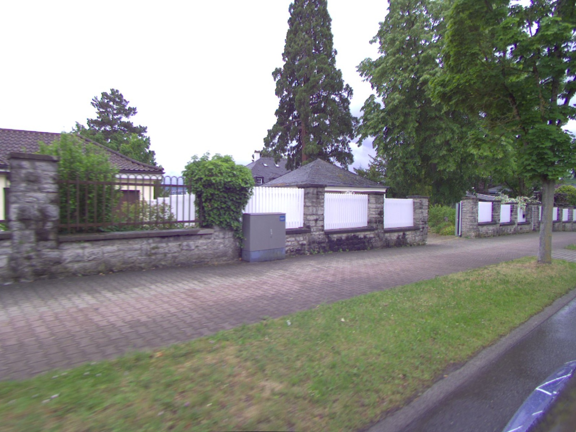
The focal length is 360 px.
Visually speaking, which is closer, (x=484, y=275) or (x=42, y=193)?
(x=42, y=193)

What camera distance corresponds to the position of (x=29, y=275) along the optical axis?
17.7 feet

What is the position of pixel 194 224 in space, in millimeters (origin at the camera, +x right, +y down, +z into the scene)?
(-2141, 181, 8054)

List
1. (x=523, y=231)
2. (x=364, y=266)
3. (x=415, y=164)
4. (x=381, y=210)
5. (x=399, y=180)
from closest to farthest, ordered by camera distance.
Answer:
(x=364, y=266)
(x=381, y=210)
(x=523, y=231)
(x=415, y=164)
(x=399, y=180)

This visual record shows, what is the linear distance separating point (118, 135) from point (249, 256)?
4351 centimetres

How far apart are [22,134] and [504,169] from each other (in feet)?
99.5

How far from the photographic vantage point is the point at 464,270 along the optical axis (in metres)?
8.49

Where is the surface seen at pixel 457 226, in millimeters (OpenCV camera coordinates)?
(9387, 573, 20802)

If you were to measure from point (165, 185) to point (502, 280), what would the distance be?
22.9ft

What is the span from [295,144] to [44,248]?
35.6 metres

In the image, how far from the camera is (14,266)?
5.23 meters

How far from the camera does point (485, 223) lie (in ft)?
64.3

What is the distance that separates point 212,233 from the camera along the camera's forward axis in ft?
25.5

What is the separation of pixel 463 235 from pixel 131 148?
35540mm

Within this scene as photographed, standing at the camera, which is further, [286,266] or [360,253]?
[360,253]

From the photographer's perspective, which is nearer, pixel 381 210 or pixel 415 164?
pixel 381 210

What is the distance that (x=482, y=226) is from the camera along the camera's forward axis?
63.2ft

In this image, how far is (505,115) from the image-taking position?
31.9ft

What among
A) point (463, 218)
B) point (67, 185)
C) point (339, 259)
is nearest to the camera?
point (67, 185)

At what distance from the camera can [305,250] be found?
9.90 meters

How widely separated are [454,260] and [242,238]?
5822mm

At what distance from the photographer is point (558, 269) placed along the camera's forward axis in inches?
357

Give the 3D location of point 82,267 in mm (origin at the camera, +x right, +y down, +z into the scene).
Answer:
(-3560, 864, 5954)
